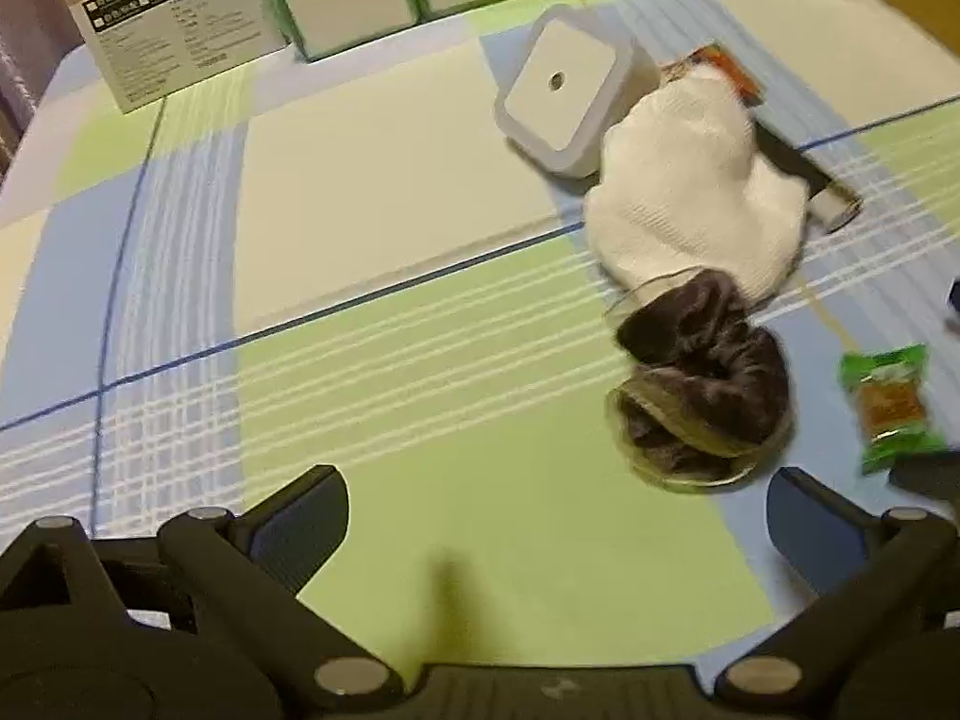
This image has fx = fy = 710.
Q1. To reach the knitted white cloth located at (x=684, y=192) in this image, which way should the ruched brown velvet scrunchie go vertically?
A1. Up

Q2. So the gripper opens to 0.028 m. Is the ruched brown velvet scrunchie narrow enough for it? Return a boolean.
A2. False

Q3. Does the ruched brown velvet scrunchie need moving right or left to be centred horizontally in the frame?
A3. Left

